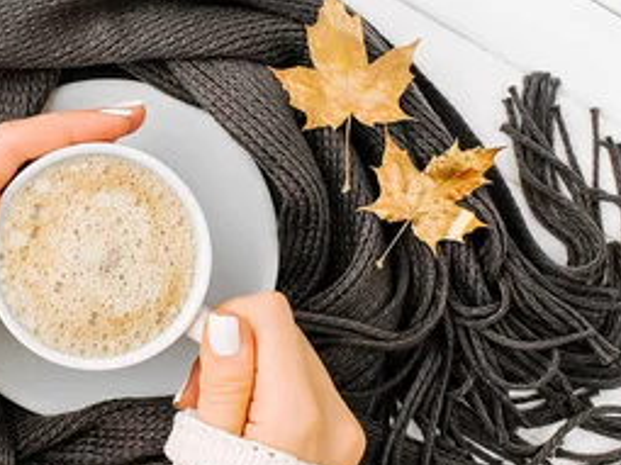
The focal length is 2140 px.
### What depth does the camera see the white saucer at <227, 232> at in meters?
The camera is 1.013 m from the white saucer at <227, 232>.

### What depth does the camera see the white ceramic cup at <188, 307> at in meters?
The camera is 0.943 m from the white ceramic cup at <188, 307>.

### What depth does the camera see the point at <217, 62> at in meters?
The camera is 1.057 m from the point at <217, 62>.

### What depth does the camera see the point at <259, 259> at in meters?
The camera is 1.011 m from the point at <259, 259>.

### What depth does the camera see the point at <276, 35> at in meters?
The camera is 1.071 m from the point at <276, 35>.

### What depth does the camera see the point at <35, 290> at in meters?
The camera is 0.940 m from the point at <35, 290>.

